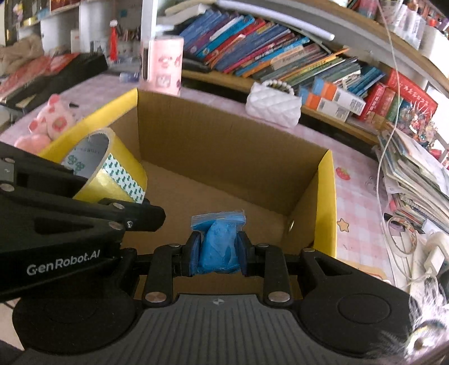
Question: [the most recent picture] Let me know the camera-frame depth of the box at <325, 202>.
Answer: approximately 15.6 centimetres

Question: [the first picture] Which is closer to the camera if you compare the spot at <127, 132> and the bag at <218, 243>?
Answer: the bag at <218, 243>

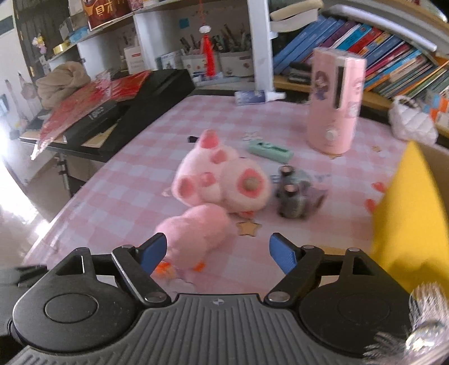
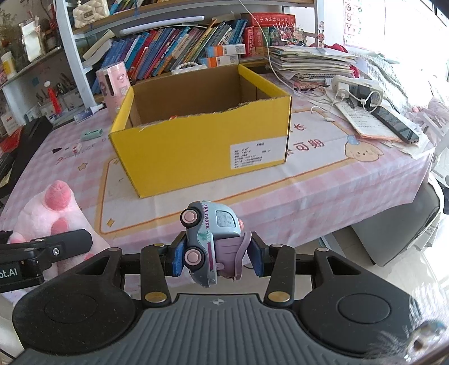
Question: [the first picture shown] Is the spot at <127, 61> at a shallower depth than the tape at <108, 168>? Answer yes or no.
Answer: no

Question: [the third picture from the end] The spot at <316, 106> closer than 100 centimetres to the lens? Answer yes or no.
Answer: yes

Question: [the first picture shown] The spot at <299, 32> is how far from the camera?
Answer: approximately 39.8 centimetres

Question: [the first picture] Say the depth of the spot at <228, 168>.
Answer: approximately 25.9 centimetres

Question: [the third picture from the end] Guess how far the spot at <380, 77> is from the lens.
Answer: approximately 37.5 centimetres

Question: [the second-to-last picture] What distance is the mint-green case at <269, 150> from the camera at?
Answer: approximately 30.9 centimetres

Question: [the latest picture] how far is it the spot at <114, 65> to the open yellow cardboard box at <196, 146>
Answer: approximately 39.0 centimetres

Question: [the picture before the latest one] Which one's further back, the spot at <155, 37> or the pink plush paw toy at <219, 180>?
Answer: the spot at <155, 37>

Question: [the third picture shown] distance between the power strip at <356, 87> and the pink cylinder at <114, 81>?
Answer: approximately 67.7 centimetres

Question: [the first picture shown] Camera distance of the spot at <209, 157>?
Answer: approximately 25.8 centimetres

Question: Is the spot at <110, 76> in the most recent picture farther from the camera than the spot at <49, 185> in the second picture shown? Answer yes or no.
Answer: no

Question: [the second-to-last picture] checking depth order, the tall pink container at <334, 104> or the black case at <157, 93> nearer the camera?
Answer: the tall pink container

